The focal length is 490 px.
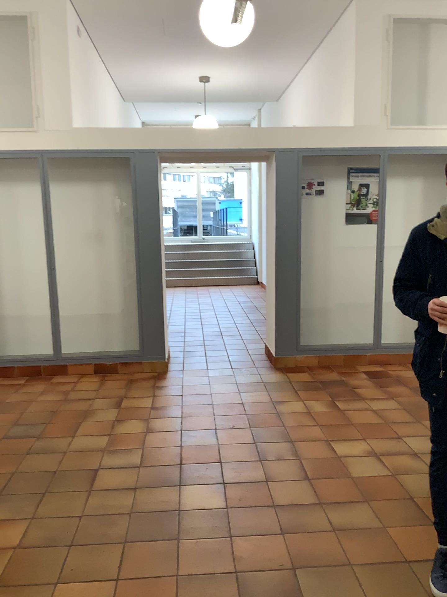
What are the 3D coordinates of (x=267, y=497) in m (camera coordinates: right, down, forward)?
(0.25, 1.12, 2.70)

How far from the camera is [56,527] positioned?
2.45m

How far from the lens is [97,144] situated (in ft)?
15.2

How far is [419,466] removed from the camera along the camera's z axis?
2.99m

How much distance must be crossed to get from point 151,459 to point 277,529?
3.39ft

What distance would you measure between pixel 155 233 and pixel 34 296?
1376mm

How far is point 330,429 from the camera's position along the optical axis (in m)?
3.55

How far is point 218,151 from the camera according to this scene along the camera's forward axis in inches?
193

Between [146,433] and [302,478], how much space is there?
1.20 metres

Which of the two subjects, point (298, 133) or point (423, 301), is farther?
point (298, 133)

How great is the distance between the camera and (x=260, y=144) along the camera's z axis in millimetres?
4828

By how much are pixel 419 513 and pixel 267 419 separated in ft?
4.61

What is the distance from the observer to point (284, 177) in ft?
16.3

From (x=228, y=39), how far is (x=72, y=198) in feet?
7.52

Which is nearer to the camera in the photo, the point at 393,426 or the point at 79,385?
the point at 393,426

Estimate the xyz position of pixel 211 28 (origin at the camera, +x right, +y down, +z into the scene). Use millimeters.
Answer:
(-71, -1750, 3287)

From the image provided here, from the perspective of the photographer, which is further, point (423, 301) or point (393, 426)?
point (393, 426)

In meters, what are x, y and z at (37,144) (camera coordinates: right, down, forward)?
(-1.71, -1.36, 4.57)

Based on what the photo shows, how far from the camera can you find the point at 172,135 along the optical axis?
4746 millimetres

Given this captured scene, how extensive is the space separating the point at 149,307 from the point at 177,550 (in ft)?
9.61

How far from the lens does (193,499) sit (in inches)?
106

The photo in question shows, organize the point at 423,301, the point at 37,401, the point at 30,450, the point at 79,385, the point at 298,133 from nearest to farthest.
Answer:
the point at 423,301, the point at 30,450, the point at 37,401, the point at 79,385, the point at 298,133

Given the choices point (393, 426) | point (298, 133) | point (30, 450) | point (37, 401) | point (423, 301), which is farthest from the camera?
point (298, 133)
